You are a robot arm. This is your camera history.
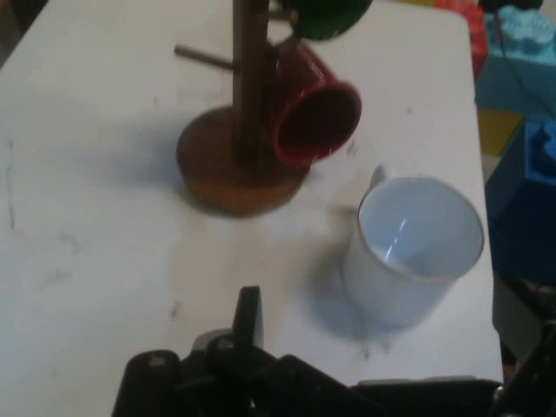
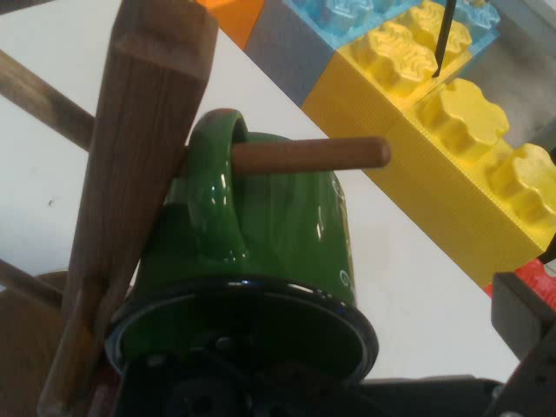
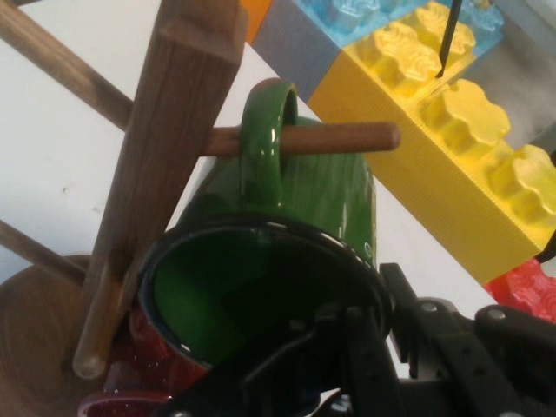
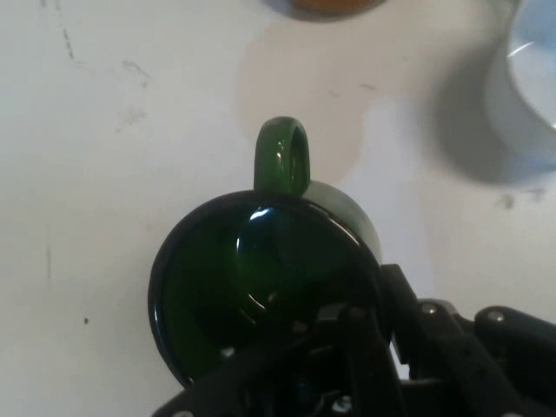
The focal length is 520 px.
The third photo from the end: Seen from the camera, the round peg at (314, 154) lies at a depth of 145 millimeters.
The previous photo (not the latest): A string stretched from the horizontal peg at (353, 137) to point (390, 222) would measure 415 millimeters.
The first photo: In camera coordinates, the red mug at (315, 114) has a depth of 566 millimeters.
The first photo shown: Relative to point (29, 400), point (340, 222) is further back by 128 millimeters.
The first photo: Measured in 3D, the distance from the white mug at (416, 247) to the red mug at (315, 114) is 176 millimeters.
